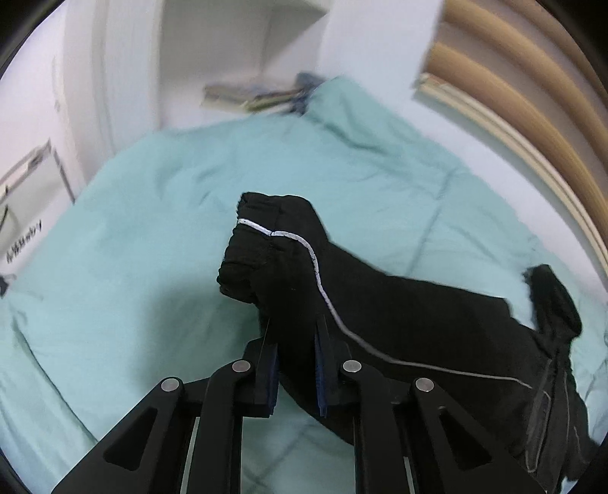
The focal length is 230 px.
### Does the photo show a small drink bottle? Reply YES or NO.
NO

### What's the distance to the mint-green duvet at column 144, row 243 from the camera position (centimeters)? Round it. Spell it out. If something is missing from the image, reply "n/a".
Twenty centimetres

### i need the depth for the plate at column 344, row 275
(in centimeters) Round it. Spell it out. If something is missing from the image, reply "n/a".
n/a

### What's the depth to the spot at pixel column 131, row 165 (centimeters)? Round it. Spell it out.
Twenty-one centimetres

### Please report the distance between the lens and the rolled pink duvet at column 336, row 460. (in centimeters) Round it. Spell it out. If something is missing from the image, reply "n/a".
n/a

